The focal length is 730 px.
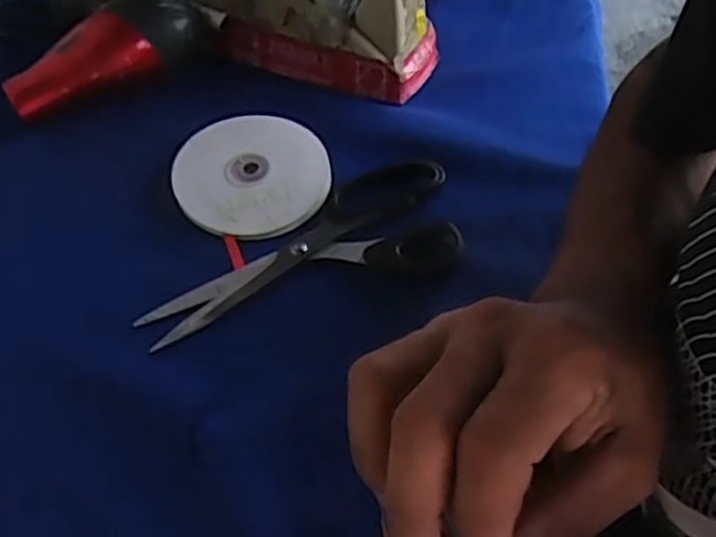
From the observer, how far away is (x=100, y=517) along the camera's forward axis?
38.5cm

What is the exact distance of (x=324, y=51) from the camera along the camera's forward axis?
0.550 meters

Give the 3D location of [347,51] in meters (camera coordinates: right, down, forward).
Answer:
(-0.008, -0.162, 0.546)

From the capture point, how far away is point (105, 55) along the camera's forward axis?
526 millimetres

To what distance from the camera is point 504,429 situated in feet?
0.686

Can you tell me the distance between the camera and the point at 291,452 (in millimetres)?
408

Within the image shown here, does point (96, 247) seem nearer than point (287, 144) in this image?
Yes

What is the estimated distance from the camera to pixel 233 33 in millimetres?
563

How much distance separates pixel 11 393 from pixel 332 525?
19.6 centimetres

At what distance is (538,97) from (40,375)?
40.3cm

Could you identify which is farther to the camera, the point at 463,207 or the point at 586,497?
the point at 463,207

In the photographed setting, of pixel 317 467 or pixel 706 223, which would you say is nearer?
pixel 706 223

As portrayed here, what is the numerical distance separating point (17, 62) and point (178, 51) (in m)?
0.156

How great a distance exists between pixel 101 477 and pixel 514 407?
0.271 metres

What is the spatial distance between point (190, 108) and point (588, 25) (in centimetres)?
33.4

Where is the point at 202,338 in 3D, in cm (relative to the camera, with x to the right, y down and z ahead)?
(-9.4, 4.2, 44.4)

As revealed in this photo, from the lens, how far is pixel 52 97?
0.519 metres

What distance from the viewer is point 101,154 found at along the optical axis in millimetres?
510

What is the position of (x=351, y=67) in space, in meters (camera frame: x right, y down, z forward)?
(-0.005, -0.151, 0.553)

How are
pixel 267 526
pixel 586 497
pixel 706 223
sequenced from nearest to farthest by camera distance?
pixel 586 497, pixel 706 223, pixel 267 526

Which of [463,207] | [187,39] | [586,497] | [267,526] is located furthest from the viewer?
[187,39]

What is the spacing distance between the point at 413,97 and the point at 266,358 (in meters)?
0.245

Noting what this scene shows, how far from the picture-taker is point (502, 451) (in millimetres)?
207
